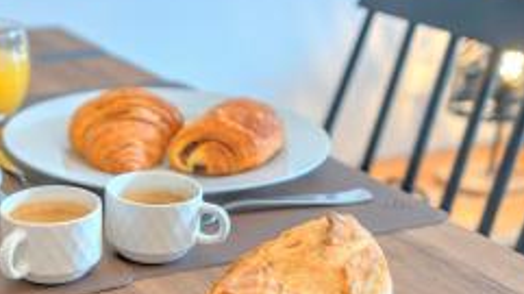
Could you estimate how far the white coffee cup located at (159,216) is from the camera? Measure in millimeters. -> 956 mm
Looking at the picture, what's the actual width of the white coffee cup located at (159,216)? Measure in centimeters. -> 6.1 cm
